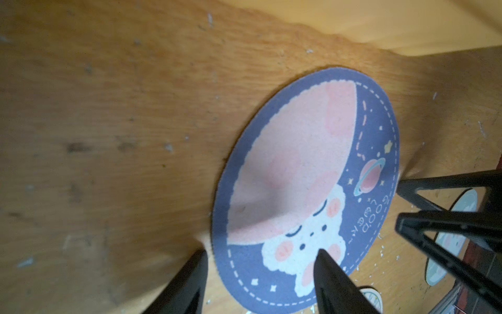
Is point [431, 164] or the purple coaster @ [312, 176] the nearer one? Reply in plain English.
Checking point [431, 164] against the purple coaster @ [312, 176], the one with less depth is the purple coaster @ [312, 176].
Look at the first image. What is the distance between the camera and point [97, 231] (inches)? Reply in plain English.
The scene depth at point [97, 231] is 2.8 inches.
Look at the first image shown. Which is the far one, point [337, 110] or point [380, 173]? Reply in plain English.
In terms of distance to the camera, between point [337, 110] and point [380, 173] the larger belongs to point [380, 173].
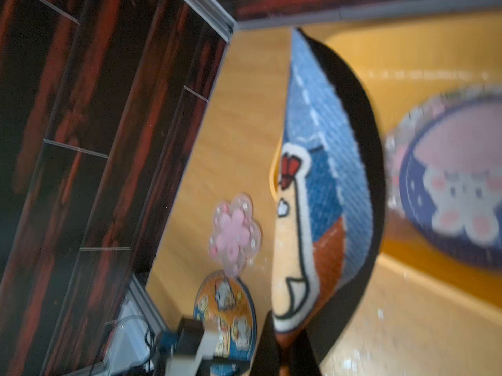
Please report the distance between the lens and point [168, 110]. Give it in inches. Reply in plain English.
Point [168, 110] is at a depth of 25.5 inches.
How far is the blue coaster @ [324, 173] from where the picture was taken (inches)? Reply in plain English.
The z-distance from the camera to the blue coaster @ [324, 173] is 2.6 inches.
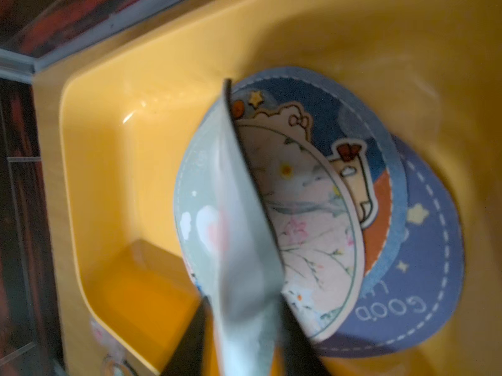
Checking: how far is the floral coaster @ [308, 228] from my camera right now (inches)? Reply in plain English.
In camera coordinates, the floral coaster @ [308, 228] has a depth of 6.1 inches.
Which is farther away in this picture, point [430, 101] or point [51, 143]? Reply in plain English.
Of point [430, 101] and point [51, 143], the camera is farther from point [51, 143].
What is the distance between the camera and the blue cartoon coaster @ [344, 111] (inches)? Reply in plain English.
In camera coordinates, the blue cartoon coaster @ [344, 111] has a depth of 5.5 inches.
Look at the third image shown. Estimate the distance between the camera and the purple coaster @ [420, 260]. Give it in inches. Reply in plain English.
Measured from the camera, the purple coaster @ [420, 260] is 5.3 inches away.
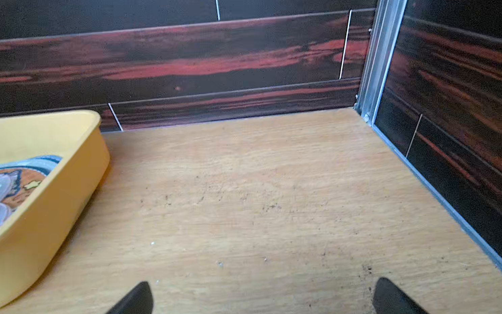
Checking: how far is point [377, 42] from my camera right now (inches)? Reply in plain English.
The camera sees point [377, 42] at a depth of 16.4 inches.
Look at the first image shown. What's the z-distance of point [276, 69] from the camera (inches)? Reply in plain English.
Point [276, 69] lies at roughly 3.5 inches from the camera.
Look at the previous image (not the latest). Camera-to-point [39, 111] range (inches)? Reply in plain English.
From where the picture was taken, point [39, 111] is about 16.2 inches away.
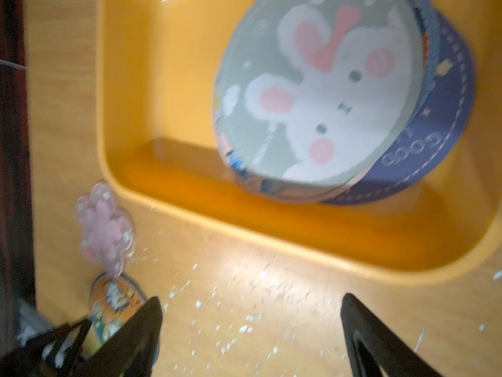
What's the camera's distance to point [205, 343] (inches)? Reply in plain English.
Relative to the camera, point [205, 343] sits at a depth of 11.9 inches.
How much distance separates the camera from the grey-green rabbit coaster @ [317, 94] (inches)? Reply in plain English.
Seen from the camera, the grey-green rabbit coaster @ [317, 94] lies at a depth of 7.5 inches.
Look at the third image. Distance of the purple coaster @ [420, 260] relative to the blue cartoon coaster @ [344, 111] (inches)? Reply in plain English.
As the crow flies, the blue cartoon coaster @ [344, 111] to the purple coaster @ [420, 260] is 3.8 inches.
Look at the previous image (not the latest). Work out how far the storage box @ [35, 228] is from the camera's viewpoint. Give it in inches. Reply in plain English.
Relative to the camera, the storage box @ [35, 228] sits at a depth of 7.8 inches.
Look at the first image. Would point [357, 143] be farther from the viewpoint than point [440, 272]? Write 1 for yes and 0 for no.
0
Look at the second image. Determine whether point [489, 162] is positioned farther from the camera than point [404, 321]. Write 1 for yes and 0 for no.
0
